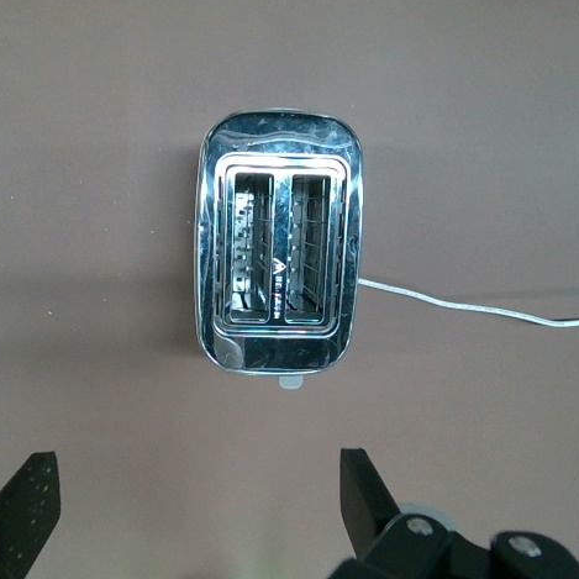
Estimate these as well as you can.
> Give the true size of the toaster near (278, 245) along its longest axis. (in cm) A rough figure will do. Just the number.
25
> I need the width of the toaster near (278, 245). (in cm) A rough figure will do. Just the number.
15
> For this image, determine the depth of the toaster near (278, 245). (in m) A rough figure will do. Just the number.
0.44
